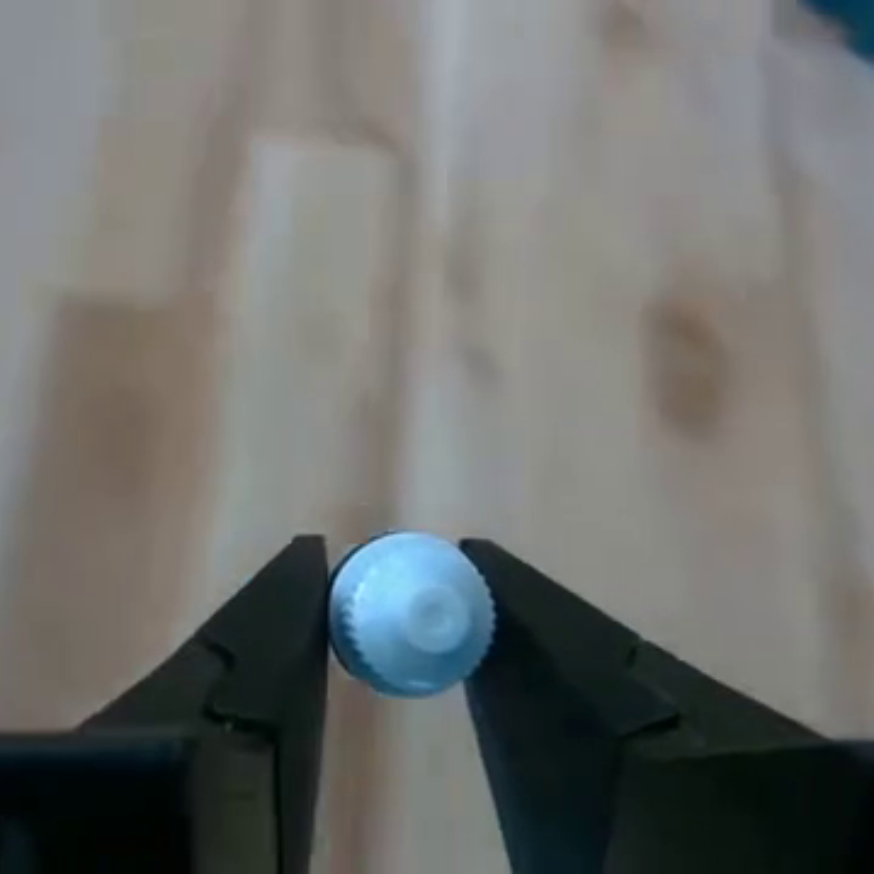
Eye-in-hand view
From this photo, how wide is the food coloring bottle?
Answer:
The food coloring bottle: about 1.7 cm.
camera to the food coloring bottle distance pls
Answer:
Somewhere near 8.0 cm.
